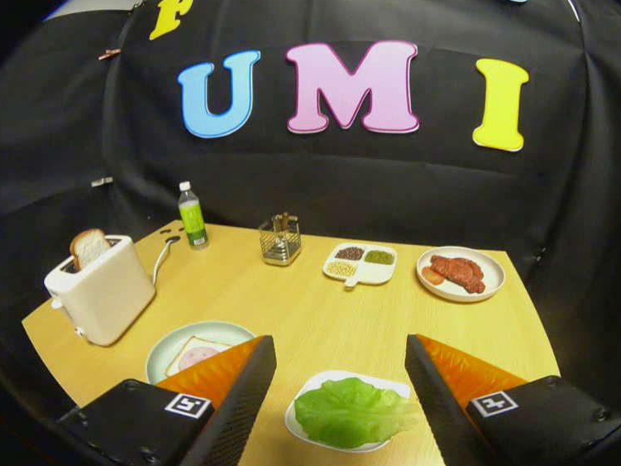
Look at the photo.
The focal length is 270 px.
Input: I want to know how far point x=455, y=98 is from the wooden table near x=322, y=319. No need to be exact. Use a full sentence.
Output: The estimated distance from the wooden table near x=322, y=319 to point x=455, y=98 is 68cm.
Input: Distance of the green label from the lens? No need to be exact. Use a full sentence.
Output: The z-distance from the camera to the green label is 71cm.
